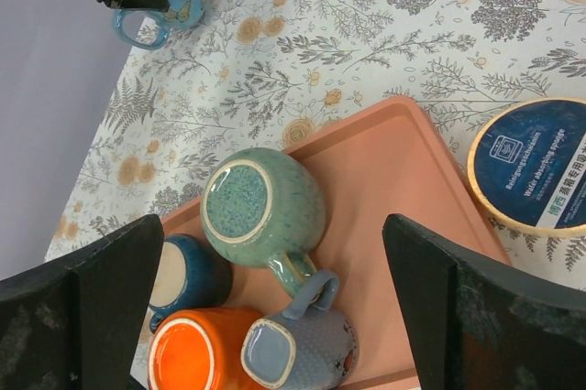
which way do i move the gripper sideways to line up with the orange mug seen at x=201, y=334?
left
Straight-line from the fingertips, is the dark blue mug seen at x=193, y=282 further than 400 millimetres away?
no
